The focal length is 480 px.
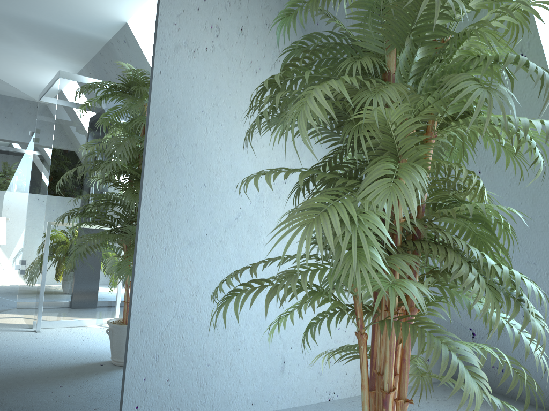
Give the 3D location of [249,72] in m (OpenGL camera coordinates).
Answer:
(-0.12, 0.65, -2.32)

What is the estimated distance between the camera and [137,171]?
2.01m

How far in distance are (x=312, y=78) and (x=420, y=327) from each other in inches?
28.6

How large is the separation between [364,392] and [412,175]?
0.63 metres

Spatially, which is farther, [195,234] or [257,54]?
[257,54]

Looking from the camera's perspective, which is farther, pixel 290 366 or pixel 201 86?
pixel 290 366

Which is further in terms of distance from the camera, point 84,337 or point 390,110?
point 84,337

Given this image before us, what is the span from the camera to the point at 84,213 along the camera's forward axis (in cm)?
189

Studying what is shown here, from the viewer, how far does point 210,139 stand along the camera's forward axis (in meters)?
2.19

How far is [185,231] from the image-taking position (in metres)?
2.12

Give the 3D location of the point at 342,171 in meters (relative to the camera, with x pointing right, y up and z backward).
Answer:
(0.25, 0.12, -1.72)

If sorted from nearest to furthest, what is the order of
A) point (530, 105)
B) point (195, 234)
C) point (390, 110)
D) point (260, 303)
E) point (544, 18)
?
point (390, 110)
point (544, 18)
point (530, 105)
point (195, 234)
point (260, 303)

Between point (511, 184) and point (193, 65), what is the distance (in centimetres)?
152

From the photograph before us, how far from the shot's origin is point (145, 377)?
2003 millimetres

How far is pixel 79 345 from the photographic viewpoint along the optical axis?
6.13 feet

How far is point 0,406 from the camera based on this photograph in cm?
171

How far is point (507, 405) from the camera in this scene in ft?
4.04

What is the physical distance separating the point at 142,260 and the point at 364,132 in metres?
1.22

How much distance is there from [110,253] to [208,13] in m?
1.18

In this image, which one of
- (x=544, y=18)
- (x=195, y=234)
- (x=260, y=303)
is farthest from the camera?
(x=260, y=303)

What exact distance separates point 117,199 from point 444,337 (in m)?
1.38

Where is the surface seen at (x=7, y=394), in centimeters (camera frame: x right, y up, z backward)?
(-97, -69, -173)

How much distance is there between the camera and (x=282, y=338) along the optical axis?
2.41 m
